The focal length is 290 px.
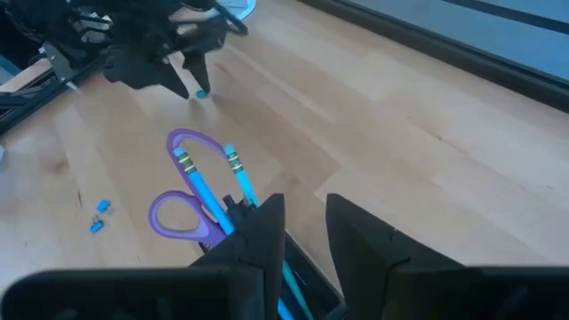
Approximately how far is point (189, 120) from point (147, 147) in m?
0.07

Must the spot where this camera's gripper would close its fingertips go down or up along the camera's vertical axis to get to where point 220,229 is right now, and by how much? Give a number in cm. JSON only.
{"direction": "down", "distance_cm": 3.3}

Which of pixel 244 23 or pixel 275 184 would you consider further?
pixel 244 23

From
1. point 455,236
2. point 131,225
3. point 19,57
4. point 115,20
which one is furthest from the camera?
point 19,57

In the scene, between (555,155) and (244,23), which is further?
(244,23)

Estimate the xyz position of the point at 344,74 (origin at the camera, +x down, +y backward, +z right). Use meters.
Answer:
(-0.119, -0.399, 0.083)

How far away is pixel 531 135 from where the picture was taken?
0.29m

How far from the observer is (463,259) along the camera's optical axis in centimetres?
25.1

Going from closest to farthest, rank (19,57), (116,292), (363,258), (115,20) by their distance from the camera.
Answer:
(116,292) → (363,258) → (115,20) → (19,57)

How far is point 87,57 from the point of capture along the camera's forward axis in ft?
1.85

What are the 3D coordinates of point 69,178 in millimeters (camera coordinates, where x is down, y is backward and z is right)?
(28, -436, -329)

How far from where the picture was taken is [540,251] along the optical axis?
24.0 centimetres

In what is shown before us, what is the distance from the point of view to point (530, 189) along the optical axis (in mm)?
266

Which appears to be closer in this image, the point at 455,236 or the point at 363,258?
the point at 363,258

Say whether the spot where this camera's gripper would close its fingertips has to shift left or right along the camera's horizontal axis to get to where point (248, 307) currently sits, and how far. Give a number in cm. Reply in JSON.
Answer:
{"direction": "left", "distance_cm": 1.6}

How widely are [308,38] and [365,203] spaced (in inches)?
11.36

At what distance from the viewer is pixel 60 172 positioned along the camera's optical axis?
1.471ft

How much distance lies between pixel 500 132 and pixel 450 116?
0.05 metres

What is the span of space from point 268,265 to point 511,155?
322 mm

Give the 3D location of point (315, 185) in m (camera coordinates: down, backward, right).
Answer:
(0.028, -0.325, 0.034)

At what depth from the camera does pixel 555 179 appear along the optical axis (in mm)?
265

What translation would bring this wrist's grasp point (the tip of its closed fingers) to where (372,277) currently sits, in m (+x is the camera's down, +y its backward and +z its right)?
(0.009, 0.042, 0.010)

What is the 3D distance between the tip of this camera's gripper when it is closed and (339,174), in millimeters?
221

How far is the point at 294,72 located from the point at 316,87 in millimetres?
50

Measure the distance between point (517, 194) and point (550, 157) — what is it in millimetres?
53

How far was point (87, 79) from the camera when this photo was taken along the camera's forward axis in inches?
22.35

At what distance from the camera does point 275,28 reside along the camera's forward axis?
0.49 metres
